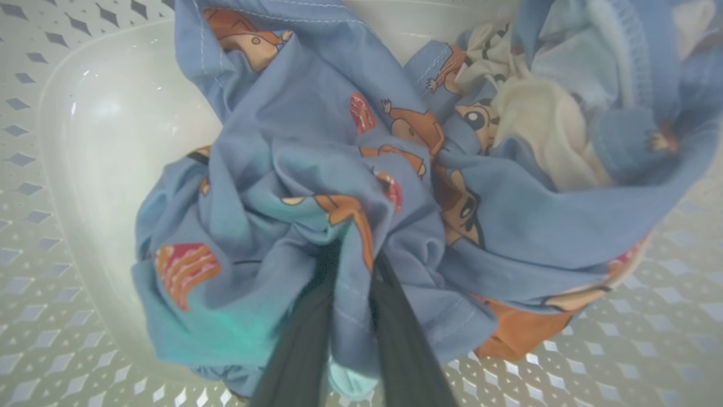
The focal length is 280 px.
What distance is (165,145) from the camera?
0.15m

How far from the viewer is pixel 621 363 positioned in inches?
4.36

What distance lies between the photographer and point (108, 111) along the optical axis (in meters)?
0.12

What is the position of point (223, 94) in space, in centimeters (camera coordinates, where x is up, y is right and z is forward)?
(4.4, -5.7, 11.5)

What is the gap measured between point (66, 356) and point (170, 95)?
128 millimetres

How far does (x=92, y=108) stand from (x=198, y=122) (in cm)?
4.4

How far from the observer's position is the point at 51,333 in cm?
11.4

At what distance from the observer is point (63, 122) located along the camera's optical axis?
11.4cm

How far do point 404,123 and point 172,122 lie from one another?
0.12 m

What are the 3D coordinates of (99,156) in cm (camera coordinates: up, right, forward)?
(2.2, -13.2, 13.6)

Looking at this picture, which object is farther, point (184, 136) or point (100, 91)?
point (184, 136)

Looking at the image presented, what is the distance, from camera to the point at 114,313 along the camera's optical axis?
14.1cm

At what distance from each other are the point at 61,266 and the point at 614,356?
0.824ft

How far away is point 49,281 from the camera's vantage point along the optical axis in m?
0.12

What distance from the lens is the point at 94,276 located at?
0.14 meters

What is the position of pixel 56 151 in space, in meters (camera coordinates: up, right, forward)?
(0.022, -0.138, 0.120)

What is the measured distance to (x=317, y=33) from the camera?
0.13 metres

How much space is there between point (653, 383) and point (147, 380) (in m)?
0.23

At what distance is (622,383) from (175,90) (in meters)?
0.23
